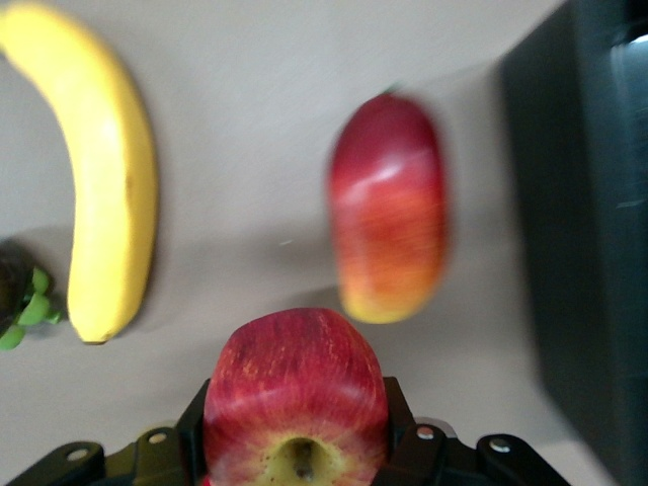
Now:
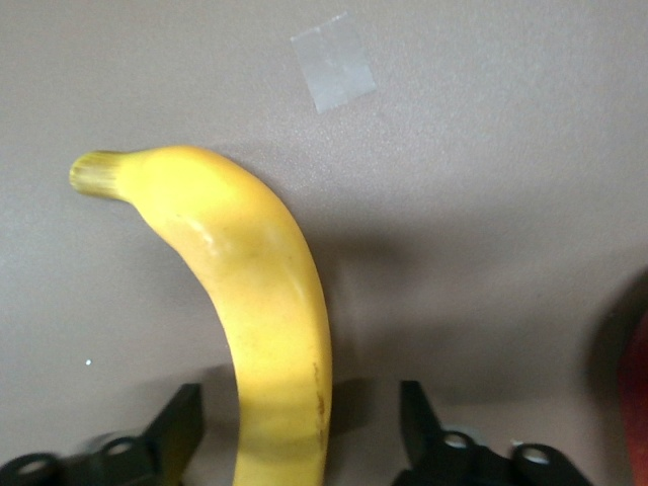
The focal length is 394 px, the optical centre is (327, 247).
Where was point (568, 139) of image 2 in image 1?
[308, 23]
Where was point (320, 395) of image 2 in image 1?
[129, 175]
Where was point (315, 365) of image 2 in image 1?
[123, 151]
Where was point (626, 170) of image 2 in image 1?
[345, 46]
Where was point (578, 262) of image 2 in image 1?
[318, 109]
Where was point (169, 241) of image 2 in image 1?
[23, 67]
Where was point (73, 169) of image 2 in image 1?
out of view
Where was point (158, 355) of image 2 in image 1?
[32, 174]
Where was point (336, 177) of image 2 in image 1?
[155, 43]
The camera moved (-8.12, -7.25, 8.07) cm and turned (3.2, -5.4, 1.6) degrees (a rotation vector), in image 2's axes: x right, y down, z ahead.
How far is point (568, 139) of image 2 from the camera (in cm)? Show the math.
In image 1: (308, 23)
Lens distortion: small
Without the rotation = (308, 23) rotated by (-3.2, 5.4, -1.6) degrees = (339, 52)
Disparity in x = 339 − 568 = -229 px
Pixels from centre = 339 − 327 = 12 px
Depth = (focal length × move right − pixels from centre × move ahead) ÷ disparity = (394 × (-8.12) − 12 × 8.07) ÷ (-229) = (-3199.28 − 96.84) ÷ (-229) = -3296.12 ÷ (-229) = 14.4 cm
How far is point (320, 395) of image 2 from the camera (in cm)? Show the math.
In image 1: (129, 175)
Lens distortion: small
Without the rotation = (129, 175) rotated by (-3.2, 5.4, -1.6) degrees = (173, 205)
Disparity in y = 205 − 395 = -190 px
Pixels from centre = 205 − 247 = -42 px
Depth = (focal length × move down − pixels from centre × move ahead) ÷ disparity = (394 × (-7.25) − (-42) × 8.07) ÷ (-190) = (-2856.5 − (-338.94)) ÷ (-190) = -2517.56 ÷ (-190) = 13.3 cm
